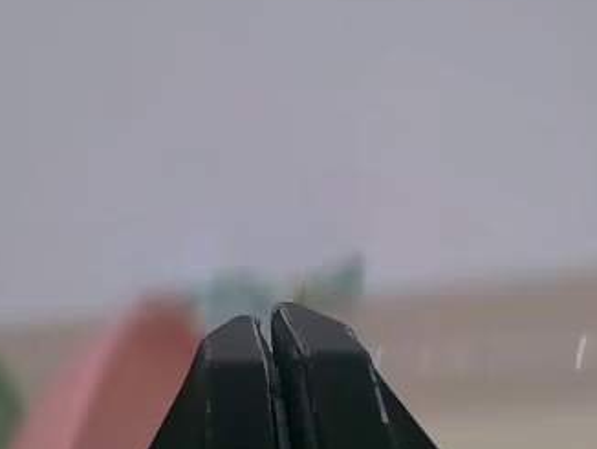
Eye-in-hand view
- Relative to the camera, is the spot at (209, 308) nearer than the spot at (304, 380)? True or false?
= False
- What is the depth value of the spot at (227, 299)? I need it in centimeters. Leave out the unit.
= 59.8
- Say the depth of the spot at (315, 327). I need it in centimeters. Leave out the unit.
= 8.4
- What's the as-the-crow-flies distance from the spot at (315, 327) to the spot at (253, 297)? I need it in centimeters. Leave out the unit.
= 51.1
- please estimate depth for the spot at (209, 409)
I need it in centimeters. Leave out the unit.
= 6.9
